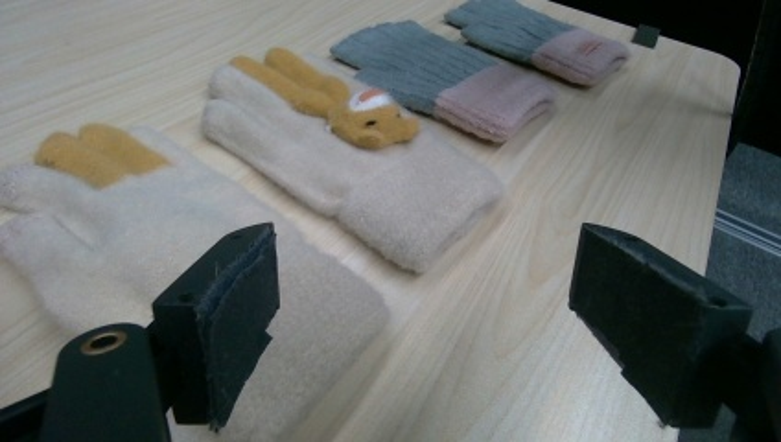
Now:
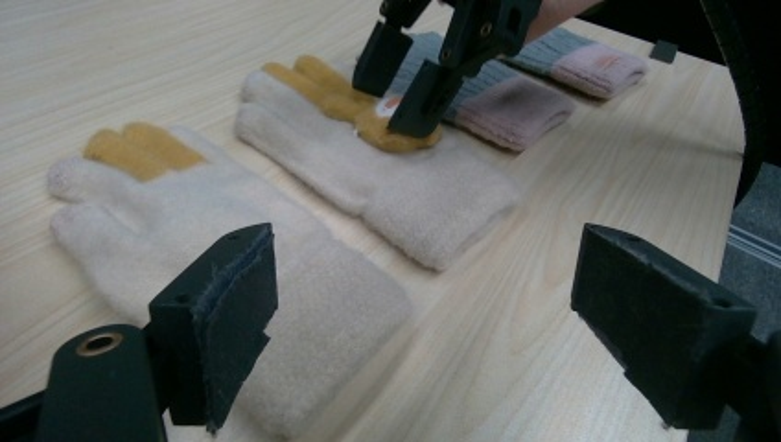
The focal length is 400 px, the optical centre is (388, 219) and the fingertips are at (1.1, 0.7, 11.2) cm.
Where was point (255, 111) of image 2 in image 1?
[222, 108]
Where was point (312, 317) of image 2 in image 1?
[281, 330]
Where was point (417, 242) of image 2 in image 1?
[394, 243]
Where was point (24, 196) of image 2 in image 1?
out of view
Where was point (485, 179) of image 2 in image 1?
[465, 174]
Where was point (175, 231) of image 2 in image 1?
[132, 242]
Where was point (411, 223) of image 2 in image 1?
[388, 224]
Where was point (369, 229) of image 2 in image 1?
[344, 231]
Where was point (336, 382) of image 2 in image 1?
[306, 401]
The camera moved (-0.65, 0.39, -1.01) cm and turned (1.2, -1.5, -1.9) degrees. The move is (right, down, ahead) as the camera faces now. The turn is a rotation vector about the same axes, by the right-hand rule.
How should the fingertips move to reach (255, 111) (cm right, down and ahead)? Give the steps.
Match in image 1: (222, 108)
Lens distortion: small
With the camera's turn undone = (222, 108) rotated by (-1.2, 1.5, 1.9) degrees = (239, 113)
Shift in x = 239 - 255 = -16 px
Pixels from centre = 239 - 388 = -149 px
Depth = (focal length · move right - pixels from centre · move ahead) / shift = (400 · (-0.65) - (-149) · (-1.01)) / (-16) = (-260 - 150.49) / (-16) = -410.49 / (-16) = 25.7 cm
Right of the camera = (x - centre x) · depth / focal length = (255 - 388) · 25.7 / 400 = -8.5 cm
Down from the camera = (y - centre y) · depth / focal length = (111 - 219) · 25.7 / 400 = -6.9 cm
Offset = (right, down, depth) - fingertips = (-8.5, -6.9, 25.7) - (1.1, 0.7, 11.2) = (-9.6, -7.6, 14.5) cm
Between the fingers? no
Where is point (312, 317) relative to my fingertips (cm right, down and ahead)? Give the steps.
Match in image 1: (281, 330)
Lens distortion: small
With the camera's turn undone = (281, 330) rotated by (-1.2, 1.5, 1.9) degrees = (288, 335)
Shift in x = 288 - 312 = -24 px
Pixels from centre = 288 - 388 = -100 px
Depth = (focal length · move right - pixels from centre · move ahead) / shift = (400 · (-0.65) - (-100) · (-1.01)) / (-24) = (-260 - 101) / (-24) = -361 / (-24) = 15.0 cm
Right of the camera = (x - centre x) · depth / focal length = (312 - 388) · 15.0 / 400 = -2.9 cm
Down from the camera = (y - centre y) · depth / focal length = (317 - 219) · 15.0 / 400 = 3.7 cm
Offset = (right, down, depth) - fingertips = (-2.9, 3.7, 15.0) - (1.1, 0.7, 11.2) = (-4.0, 3.0, 3.8) cm
Between the fingers? no
